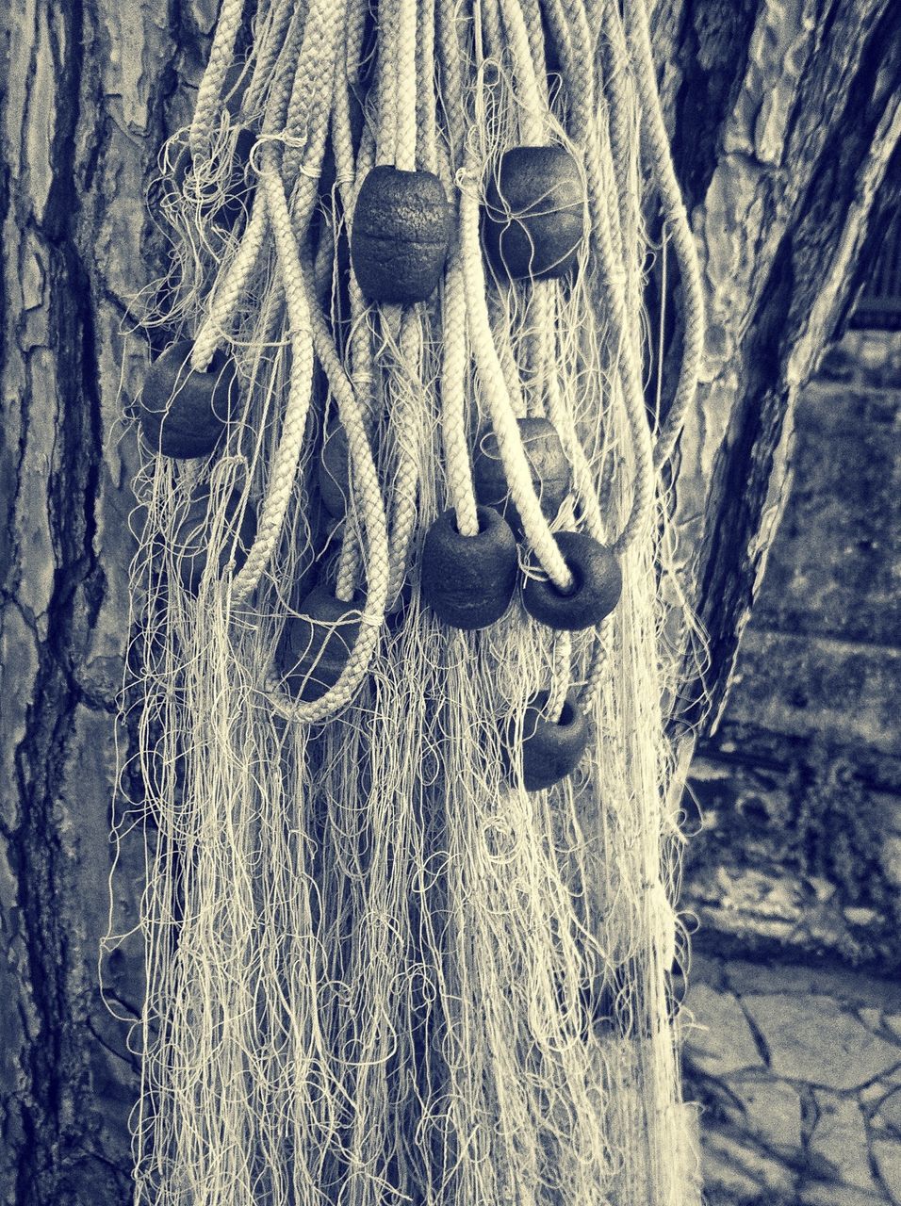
Seen from the camera, the ceramic net weight at (400,236) lies at a depth of 0.884m.
For the spot at (195,965) versus the spot at (432,229), the deeper object is the spot at (195,965).
The estimated distance from the spot at (432,229) to the ceramic net weight at (400,236) is 0.019m.
Relative to the camera, the spot at (517,655) sits at a depth of 0.995m.
From where the picture was taken, the spot at (174,764) is about 1.079m away.
From the spot at (517,655) to the spot at (174,764) it is 0.252m.
